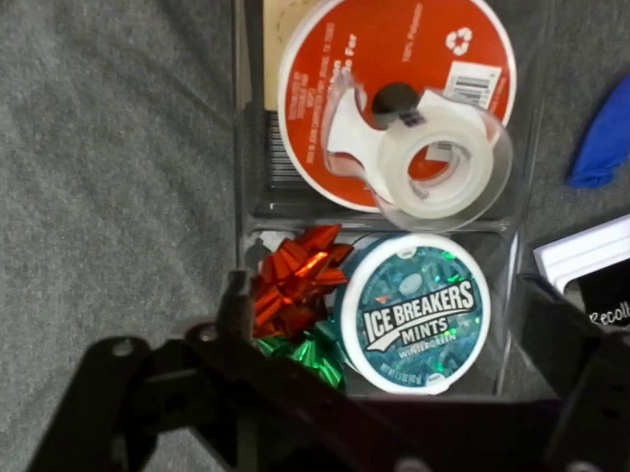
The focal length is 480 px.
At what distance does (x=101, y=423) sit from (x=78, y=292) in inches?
8.56

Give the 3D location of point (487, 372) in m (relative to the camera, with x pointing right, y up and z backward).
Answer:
(0.104, -0.083, -0.296)

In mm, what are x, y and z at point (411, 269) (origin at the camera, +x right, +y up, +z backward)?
(48, -17, -241)

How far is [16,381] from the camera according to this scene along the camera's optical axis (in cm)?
29.2

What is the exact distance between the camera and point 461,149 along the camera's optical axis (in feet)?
0.651

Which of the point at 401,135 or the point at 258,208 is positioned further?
the point at 258,208

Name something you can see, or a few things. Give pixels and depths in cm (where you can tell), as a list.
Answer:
- red bow (296, 282): 22.2 cm
- green bow (313, 357)

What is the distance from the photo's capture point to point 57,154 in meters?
0.256

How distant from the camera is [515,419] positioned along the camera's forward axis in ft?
0.302

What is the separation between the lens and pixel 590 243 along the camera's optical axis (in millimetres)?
271

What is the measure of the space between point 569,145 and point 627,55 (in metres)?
0.052

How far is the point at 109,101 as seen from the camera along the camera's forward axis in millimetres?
250

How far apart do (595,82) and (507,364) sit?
165 mm

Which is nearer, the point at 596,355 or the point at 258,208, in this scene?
the point at 596,355

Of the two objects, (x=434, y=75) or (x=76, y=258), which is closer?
(x=434, y=75)

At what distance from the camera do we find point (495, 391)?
11.79 inches

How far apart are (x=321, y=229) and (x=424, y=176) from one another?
0.173ft

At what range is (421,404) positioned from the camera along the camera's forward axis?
96 millimetres
